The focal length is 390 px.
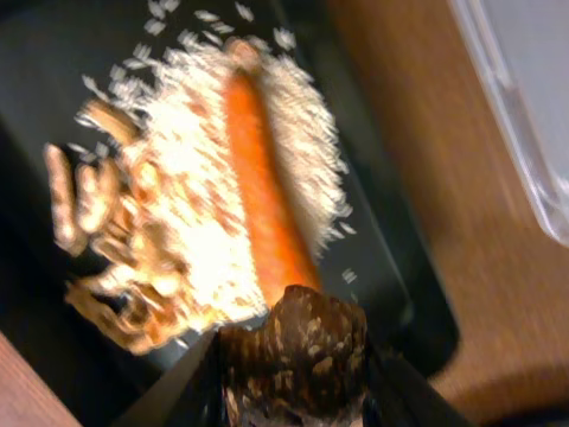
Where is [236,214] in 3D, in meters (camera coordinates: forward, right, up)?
(0.191, -0.023, 0.000)

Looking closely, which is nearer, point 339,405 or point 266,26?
point 339,405

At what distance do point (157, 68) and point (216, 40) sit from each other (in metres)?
0.031

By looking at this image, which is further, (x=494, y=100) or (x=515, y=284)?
(x=515, y=284)

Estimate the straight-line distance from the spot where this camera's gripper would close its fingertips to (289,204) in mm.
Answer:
102

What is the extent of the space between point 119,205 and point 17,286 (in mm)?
61

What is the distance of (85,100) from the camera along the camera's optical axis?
186 mm

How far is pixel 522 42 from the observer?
0.661 ft

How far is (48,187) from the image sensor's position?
194 mm

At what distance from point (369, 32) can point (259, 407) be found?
7.14 inches

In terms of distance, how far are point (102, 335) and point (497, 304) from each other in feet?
0.790

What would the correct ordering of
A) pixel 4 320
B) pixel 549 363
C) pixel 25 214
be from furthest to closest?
pixel 549 363 → pixel 25 214 → pixel 4 320

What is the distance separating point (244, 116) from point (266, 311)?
0.354ft

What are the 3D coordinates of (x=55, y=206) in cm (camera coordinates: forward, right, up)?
(19.5, -11.5, 0.3)

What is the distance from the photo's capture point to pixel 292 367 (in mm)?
82

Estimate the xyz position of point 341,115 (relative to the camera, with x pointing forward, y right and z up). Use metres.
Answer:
(0.193, 0.029, 0.049)

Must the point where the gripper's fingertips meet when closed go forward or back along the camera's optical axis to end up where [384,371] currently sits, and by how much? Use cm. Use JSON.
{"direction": "back", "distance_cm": 2.4}

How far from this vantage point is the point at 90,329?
0.698ft

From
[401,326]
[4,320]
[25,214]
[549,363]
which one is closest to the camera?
[4,320]

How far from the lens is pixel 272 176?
182 mm

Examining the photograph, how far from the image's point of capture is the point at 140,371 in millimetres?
225

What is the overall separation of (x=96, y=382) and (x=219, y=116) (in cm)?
15.6

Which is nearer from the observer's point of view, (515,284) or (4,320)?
(4,320)

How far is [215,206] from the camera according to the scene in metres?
0.190

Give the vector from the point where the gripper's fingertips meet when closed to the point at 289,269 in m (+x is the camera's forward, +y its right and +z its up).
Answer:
(0.089, 0.001, 0.007)

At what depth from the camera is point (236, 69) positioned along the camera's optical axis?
0.599 feet

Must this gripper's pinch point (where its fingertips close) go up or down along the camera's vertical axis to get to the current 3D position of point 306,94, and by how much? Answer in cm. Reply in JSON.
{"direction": "up", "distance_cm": 9.4}
